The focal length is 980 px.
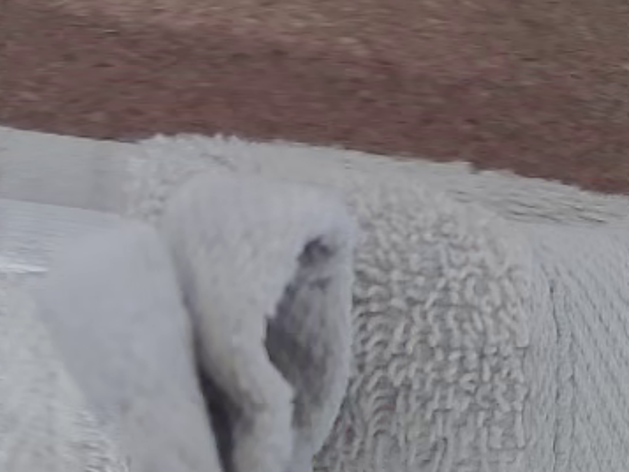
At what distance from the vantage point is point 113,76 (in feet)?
0.532

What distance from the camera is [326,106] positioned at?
0.541 feet

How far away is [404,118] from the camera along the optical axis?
166 millimetres

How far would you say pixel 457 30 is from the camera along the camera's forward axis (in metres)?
0.165

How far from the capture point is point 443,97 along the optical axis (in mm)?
166

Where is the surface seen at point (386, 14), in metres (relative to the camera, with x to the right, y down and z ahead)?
(0.013, -0.038, 0.164)

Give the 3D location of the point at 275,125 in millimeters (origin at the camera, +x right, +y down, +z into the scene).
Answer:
(-6, -19, 164)

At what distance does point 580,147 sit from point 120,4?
0.085 m

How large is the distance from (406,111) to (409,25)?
1.5 centimetres

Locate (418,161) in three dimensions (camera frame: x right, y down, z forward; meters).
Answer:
(0.016, -0.012, 0.151)

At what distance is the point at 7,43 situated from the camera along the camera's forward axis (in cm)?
16.0

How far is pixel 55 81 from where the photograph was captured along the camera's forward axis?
16.1 cm

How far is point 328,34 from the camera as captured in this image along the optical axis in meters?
0.164

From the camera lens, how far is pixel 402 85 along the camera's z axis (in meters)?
0.165

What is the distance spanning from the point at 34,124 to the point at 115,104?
0.015m

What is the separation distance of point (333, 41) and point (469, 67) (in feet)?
0.079
